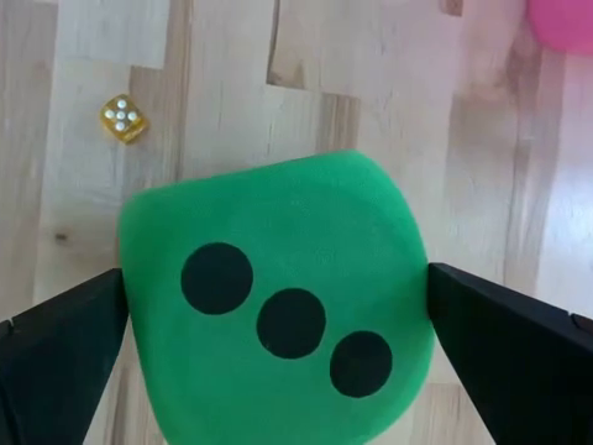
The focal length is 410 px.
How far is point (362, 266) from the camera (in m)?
0.105
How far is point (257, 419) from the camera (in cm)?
10.2
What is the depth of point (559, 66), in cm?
19.2
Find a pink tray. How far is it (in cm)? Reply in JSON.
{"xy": [584, 26], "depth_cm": 17.8}
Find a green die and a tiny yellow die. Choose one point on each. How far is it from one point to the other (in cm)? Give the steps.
Green die: at (273, 258), depth ≈ 10.2 cm
Tiny yellow die: at (122, 119), depth ≈ 15.6 cm
Difference in the image plane ≈ 7.3 cm
Depth difference = 15.6 - 10.2 = 5.4 cm
Straight-line distance = sqrt(difference in the image plane^2 + depth difference^2) = sqrt(7.3^2 + 5.4^2) = 9.1 cm
